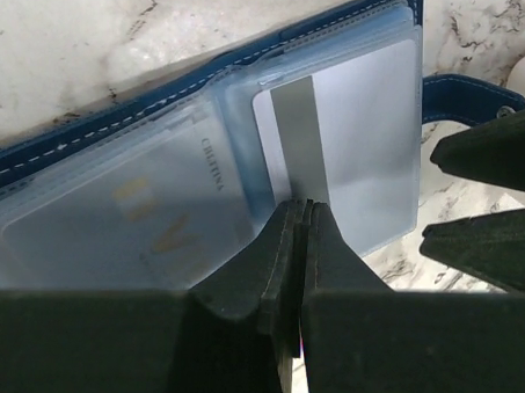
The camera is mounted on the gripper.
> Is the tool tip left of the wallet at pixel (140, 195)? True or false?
False
